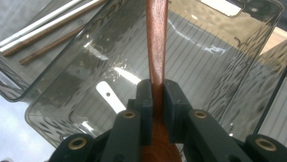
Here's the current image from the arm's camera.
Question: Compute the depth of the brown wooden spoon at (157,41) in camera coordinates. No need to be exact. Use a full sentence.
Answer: From the viewpoint of this photo, the brown wooden spoon at (157,41) is 0.09 meters away.

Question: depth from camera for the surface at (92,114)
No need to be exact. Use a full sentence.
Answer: The distance between the camera and the surface at (92,114) comes out to 0.21 meters.

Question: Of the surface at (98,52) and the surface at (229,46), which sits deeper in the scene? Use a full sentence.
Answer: Of the pair the surface at (98,52) and the surface at (229,46), the one farther out is the surface at (229,46).

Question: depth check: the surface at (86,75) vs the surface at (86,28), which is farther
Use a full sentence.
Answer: Of the two, the surface at (86,75) and the surface at (86,28), the farther is the surface at (86,75).

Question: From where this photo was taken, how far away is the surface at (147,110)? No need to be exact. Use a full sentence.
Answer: Seen from the camera, the surface at (147,110) lies at a depth of 0.07 meters.

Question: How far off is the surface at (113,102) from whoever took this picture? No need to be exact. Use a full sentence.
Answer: The surface at (113,102) appears at a camera distance of 0.21 meters.

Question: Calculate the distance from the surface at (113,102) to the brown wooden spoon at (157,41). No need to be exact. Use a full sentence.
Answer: The Euclidean distance from the surface at (113,102) to the brown wooden spoon at (157,41) measures 0.14 meters.

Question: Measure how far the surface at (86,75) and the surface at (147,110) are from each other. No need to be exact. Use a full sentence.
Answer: The surface at (147,110) lies at a distance from the surface at (86,75) of about 0.16 meters.

